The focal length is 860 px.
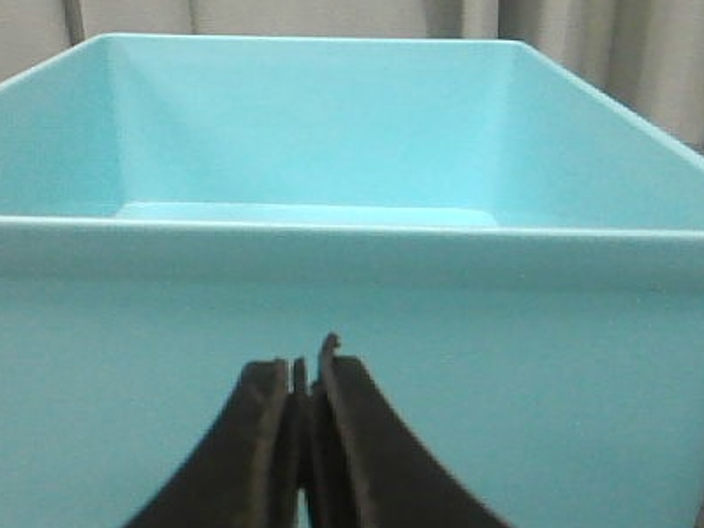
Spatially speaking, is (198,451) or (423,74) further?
(423,74)

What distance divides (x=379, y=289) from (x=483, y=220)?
307 millimetres

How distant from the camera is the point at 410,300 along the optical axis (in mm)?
199

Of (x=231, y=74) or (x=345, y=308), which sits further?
(x=231, y=74)

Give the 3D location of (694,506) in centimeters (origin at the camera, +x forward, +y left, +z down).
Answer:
(23.1, -8.7, 6.1)

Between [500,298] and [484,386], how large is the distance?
0.02 metres

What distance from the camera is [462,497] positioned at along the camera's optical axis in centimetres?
8.2

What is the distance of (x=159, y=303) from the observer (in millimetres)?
199

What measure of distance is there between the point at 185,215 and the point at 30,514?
0.28 metres

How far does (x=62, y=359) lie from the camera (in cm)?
20.5

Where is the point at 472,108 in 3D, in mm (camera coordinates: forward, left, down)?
(491, -68, -89)

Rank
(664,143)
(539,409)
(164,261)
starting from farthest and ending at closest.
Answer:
(664,143) → (539,409) → (164,261)

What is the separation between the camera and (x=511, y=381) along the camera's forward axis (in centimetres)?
21.0

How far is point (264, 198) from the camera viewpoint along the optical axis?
50.8 cm

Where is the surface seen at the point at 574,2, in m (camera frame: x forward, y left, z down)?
(0.668, -0.171, -0.201)

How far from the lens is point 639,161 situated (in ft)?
0.96

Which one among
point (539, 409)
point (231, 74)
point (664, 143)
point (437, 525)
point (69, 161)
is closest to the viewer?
point (437, 525)

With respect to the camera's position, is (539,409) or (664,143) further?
(664,143)

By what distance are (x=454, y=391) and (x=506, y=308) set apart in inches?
0.99

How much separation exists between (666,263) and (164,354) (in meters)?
0.12

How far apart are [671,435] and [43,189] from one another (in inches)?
10.56

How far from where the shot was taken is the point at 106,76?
0.47 m

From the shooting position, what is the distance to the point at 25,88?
347mm
